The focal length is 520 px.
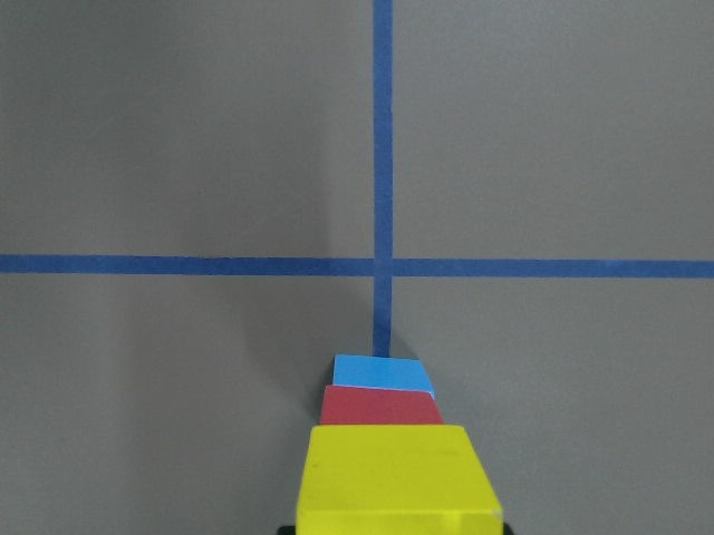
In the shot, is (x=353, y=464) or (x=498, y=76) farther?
(x=498, y=76)

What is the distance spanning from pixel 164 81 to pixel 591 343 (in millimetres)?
271

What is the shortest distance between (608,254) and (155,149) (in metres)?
0.250

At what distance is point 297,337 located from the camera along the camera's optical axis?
286mm

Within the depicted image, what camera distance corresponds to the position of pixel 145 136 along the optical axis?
0.887 ft

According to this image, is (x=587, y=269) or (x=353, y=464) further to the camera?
(x=587, y=269)

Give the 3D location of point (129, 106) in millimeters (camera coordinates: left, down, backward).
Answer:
(118, -85, -268)

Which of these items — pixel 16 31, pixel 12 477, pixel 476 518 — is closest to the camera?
pixel 476 518

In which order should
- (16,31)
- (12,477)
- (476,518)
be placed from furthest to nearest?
(12,477), (16,31), (476,518)

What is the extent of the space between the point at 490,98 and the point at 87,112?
0.210 meters

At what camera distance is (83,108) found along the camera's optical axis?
26.8cm

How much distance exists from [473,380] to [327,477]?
16.3cm

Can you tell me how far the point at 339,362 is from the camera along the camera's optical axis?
27.5 centimetres

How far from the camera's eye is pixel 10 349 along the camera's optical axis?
283mm

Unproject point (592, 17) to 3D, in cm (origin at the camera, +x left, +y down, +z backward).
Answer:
(-12.3, -13.1, -26.8)

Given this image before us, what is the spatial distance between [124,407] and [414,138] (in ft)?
0.713

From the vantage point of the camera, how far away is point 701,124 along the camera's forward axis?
0.277 meters

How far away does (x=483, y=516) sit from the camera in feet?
0.441

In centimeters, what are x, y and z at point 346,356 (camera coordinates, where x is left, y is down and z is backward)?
(0.6, 4.8, -28.6)

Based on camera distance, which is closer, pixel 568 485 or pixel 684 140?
pixel 684 140

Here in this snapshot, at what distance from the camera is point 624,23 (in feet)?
0.883

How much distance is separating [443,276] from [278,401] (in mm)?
116

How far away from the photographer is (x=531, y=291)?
28.6cm
